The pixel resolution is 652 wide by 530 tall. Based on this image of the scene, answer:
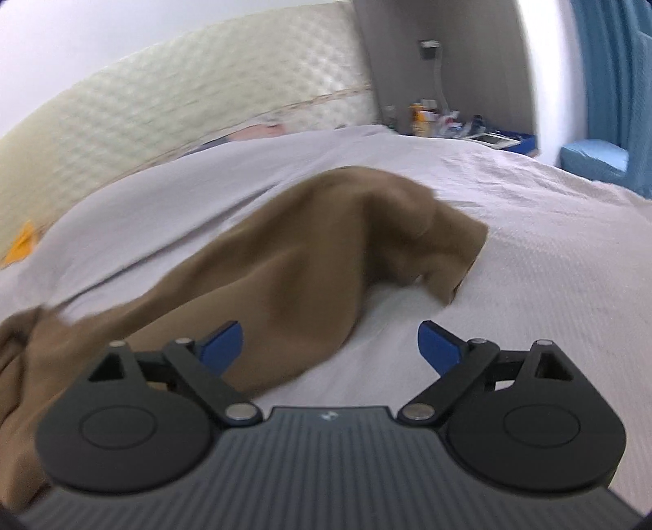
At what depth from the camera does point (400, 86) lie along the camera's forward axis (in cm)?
97.9

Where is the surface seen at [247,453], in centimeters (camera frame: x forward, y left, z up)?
(4.5, 1.5, -3.7)

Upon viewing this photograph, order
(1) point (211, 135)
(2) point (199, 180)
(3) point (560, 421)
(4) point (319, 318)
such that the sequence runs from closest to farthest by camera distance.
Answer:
(3) point (560, 421) → (4) point (319, 318) → (2) point (199, 180) → (1) point (211, 135)

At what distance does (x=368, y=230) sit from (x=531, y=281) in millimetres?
147

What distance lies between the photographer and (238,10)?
0.76 metres

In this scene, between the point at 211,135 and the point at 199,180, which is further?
the point at 211,135

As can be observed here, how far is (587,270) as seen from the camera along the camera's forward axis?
20.0cm

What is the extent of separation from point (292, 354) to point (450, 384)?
163 millimetres

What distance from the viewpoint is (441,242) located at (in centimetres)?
24.5

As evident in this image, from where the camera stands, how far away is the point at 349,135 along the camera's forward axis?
677mm

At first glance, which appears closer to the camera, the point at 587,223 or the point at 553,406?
the point at 553,406

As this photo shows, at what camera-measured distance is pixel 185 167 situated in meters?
0.53

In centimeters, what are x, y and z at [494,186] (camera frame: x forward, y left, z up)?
(35.7, -21.6, 8.8)

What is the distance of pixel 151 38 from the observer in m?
0.67

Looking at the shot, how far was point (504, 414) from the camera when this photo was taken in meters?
0.05

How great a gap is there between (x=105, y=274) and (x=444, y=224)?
53.9 cm

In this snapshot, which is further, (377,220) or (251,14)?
(251,14)

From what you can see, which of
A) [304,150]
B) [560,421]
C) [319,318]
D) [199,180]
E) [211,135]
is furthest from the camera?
[211,135]

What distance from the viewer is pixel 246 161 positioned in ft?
1.85

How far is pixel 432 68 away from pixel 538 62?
0.44 m

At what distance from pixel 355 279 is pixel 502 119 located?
1.11m

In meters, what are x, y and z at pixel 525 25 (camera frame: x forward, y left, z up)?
(0.690, -0.698, 0.819)

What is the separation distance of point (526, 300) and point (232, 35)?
944mm
